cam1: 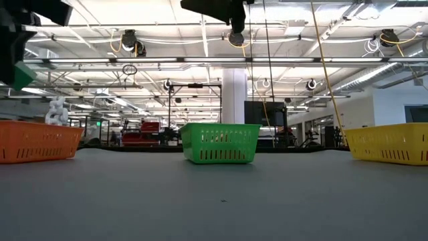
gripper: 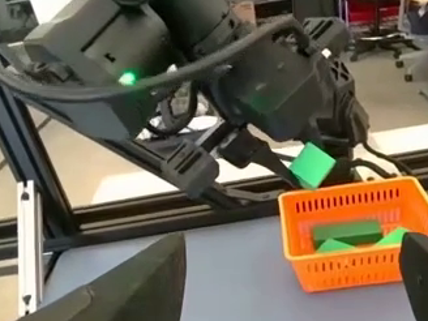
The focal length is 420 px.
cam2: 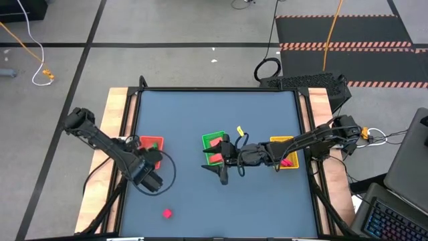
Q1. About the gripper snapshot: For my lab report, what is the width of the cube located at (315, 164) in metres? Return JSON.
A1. {"answer_m": 0.032}

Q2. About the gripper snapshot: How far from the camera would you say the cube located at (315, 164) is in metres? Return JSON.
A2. {"answer_m": 0.363}

